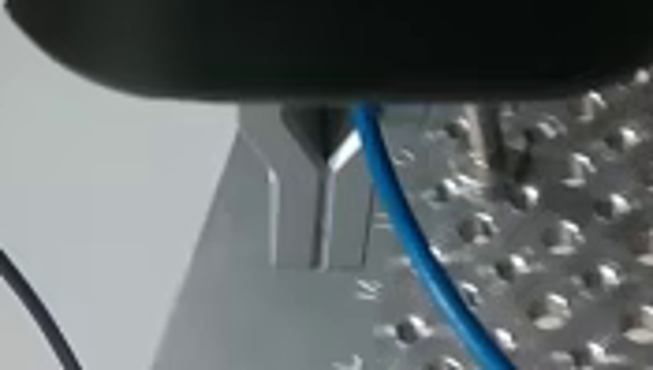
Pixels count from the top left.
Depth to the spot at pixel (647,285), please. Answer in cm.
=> Approximately 26.2 cm.
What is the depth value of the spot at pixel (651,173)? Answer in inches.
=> 11.0 in.
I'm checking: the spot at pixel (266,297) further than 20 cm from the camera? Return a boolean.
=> true
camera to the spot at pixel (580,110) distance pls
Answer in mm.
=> Looks like 296 mm.
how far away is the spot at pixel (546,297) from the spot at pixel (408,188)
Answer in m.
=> My estimate is 0.047 m.
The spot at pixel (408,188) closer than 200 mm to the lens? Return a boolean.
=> false
